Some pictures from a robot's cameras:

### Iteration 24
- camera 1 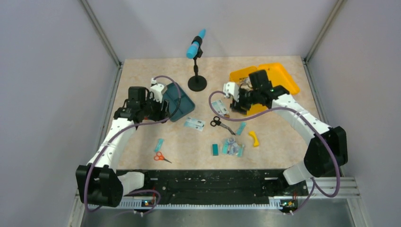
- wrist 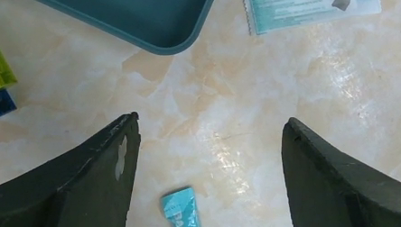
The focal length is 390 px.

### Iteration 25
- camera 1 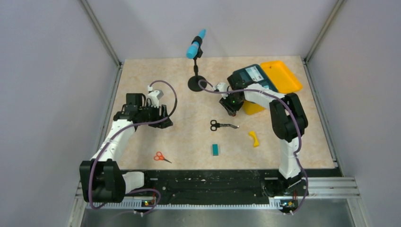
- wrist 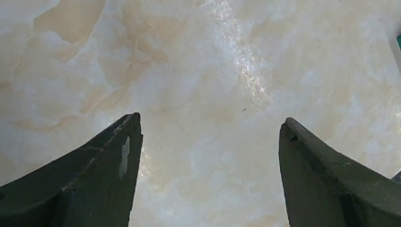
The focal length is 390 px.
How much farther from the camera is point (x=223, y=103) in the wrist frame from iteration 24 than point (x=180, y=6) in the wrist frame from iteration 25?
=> 4.4 centimetres

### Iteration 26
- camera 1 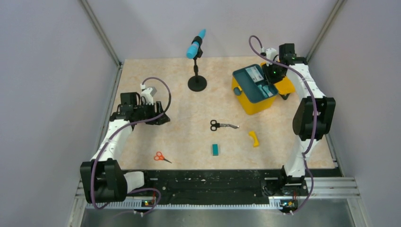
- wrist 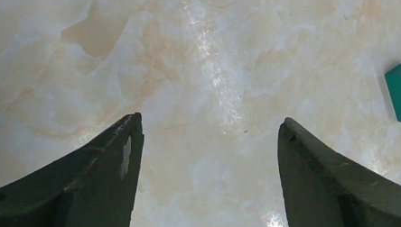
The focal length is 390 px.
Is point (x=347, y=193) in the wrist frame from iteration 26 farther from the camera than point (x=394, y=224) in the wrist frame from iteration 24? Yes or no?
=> Yes
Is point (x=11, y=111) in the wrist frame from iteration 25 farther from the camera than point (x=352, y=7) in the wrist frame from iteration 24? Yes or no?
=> No
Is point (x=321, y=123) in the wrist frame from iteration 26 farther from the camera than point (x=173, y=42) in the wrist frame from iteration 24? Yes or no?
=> Yes
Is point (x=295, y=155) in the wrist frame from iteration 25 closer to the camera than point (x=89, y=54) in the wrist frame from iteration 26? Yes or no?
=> Yes
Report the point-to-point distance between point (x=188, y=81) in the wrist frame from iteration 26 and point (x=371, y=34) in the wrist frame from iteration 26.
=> 17.6 centimetres
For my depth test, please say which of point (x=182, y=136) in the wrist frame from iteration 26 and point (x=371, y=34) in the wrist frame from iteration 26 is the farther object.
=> Point (x=371, y=34) in the wrist frame from iteration 26
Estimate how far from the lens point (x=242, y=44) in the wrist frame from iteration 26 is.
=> 28.2 centimetres
